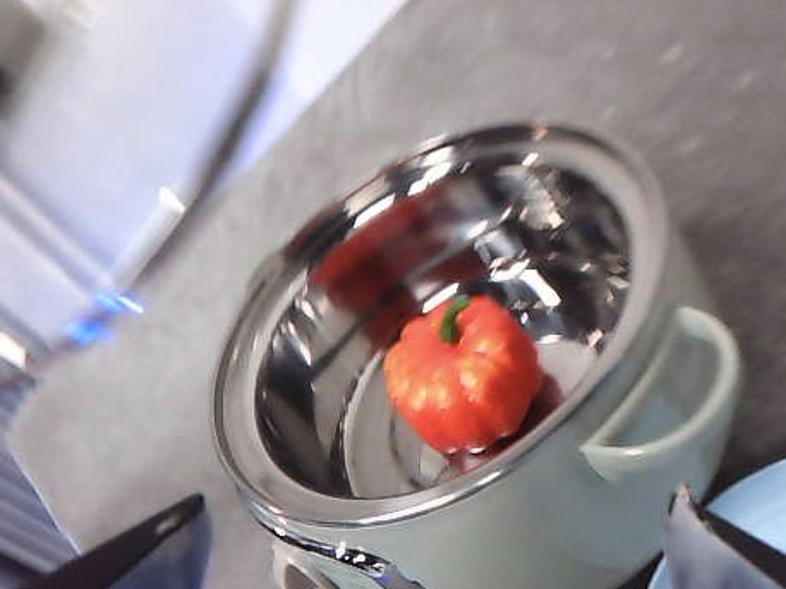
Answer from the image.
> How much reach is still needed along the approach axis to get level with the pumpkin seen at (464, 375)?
22.3 cm
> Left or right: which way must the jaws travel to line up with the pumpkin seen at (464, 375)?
right
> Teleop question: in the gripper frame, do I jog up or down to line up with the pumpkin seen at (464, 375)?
down
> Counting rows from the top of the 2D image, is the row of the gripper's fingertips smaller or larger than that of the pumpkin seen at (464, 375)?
larger
